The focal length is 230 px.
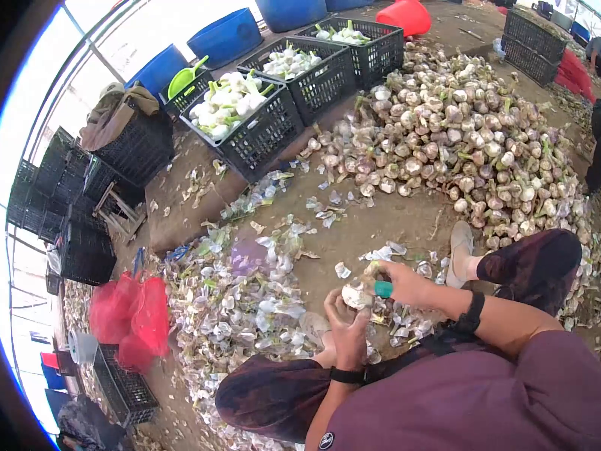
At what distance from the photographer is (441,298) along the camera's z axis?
27.4 cm

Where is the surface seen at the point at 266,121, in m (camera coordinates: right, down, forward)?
(-0.120, -0.337, 0.696)

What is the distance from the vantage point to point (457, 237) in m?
0.62

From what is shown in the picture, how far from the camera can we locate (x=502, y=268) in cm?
38.4

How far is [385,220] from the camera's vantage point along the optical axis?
74.9 cm

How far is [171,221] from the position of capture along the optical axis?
2.984 feet

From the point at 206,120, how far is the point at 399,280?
731 mm

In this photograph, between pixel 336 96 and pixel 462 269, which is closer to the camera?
pixel 462 269

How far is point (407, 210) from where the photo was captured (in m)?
0.74

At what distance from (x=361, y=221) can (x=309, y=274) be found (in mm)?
253

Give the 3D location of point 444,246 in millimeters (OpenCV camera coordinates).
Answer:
(482, 70, 670)

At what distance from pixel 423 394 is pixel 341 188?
74.3cm

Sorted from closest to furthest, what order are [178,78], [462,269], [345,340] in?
[345,340] → [462,269] → [178,78]

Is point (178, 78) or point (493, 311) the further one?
point (178, 78)

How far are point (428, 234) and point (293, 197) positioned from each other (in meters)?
0.52

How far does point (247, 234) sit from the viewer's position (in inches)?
35.41

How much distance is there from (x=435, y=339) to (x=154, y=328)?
92.8cm

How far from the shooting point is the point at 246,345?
2.148 feet

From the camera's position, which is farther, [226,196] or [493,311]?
[226,196]

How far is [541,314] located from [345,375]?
1.072 ft

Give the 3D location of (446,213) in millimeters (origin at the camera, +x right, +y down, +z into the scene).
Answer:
(504, -46, 692)

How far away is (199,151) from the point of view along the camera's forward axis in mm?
1038

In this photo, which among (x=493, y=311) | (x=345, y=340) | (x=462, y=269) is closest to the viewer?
(x=493, y=311)
